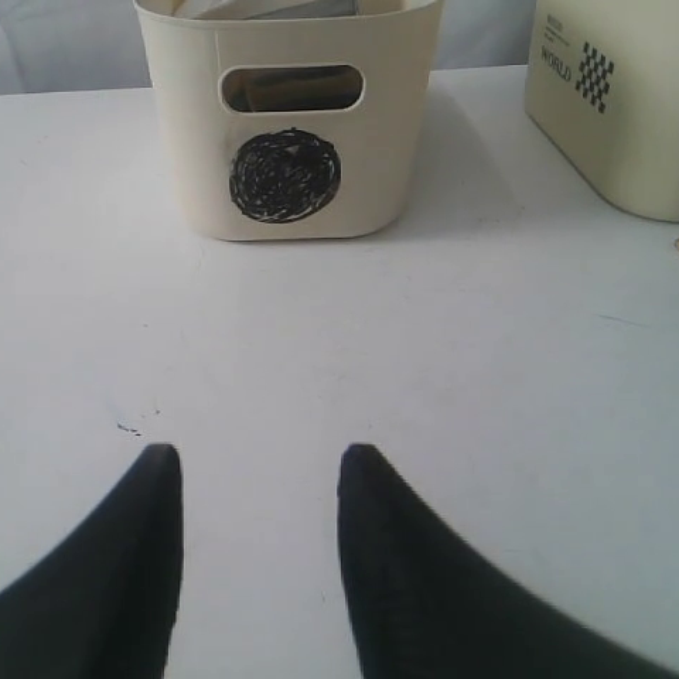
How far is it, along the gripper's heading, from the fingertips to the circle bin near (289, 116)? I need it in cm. 30.4 centimeters
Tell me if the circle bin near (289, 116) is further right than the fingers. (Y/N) Y
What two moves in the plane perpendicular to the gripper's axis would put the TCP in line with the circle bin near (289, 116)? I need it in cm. 1.9 centimeters to the right / 3.5 centimeters up
